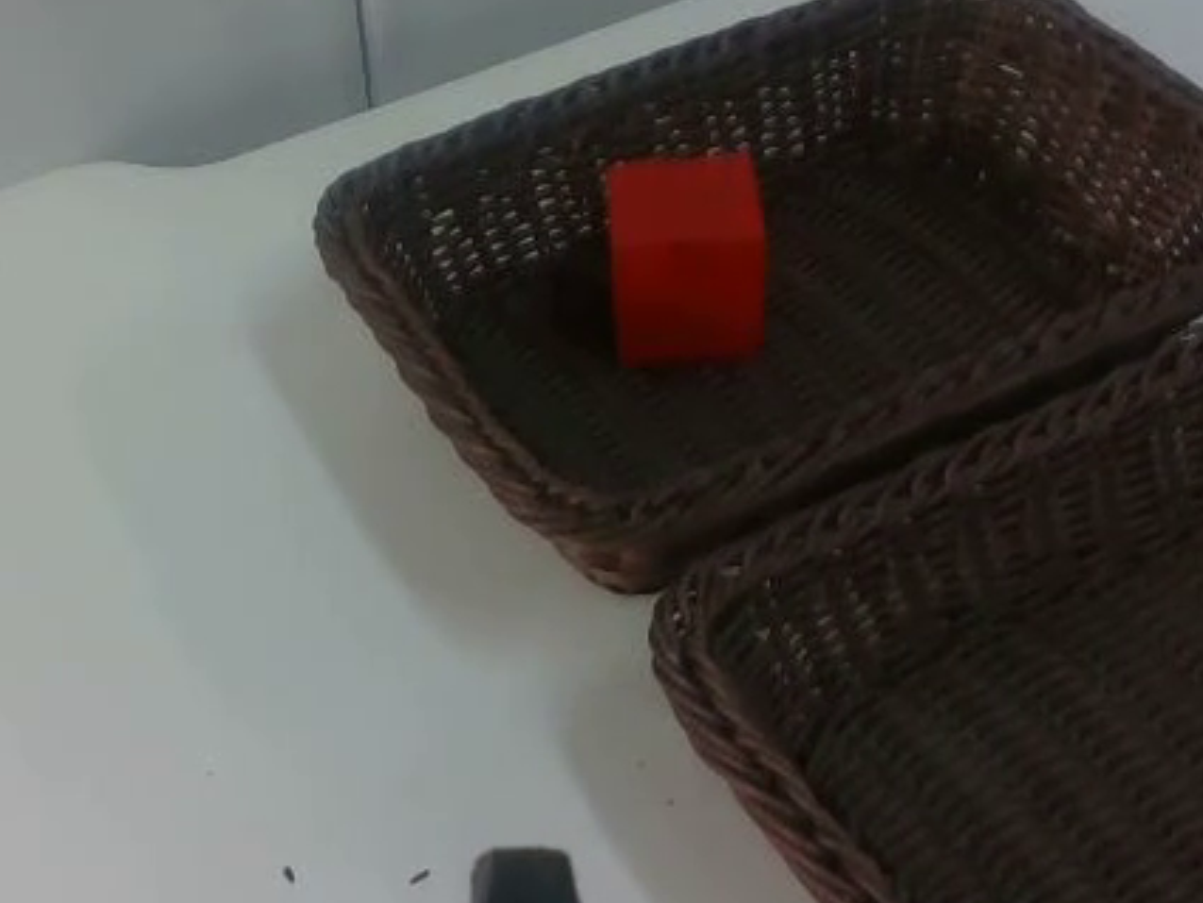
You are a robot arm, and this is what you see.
Question: A slot cut to match the width of the red cube @ 689,230 is used for the brown wicker basket @ 1003,196. Is the slot too wide or too narrow for it?
Answer: too narrow

Question: To slip past the brown wicker basket @ 1003,196 without contact, should the gripper travel along the left or right part of the frame?
Answer: left

